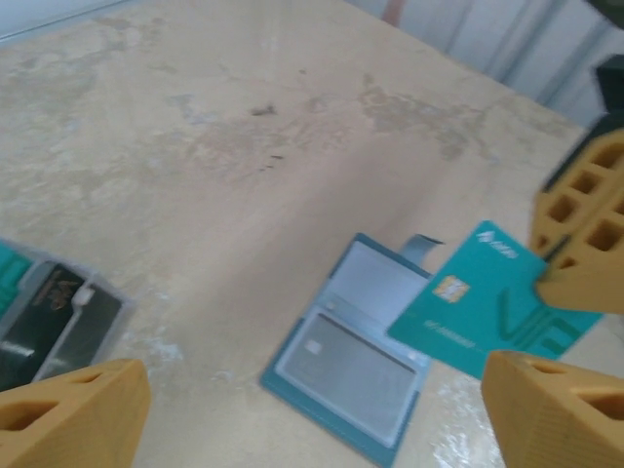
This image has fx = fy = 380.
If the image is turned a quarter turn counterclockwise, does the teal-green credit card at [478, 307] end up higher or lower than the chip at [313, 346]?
higher
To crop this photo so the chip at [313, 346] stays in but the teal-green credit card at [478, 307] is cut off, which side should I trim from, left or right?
right
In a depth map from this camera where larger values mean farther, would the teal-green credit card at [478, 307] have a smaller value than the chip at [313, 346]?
yes
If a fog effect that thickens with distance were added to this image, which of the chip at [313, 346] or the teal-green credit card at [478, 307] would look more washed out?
the chip
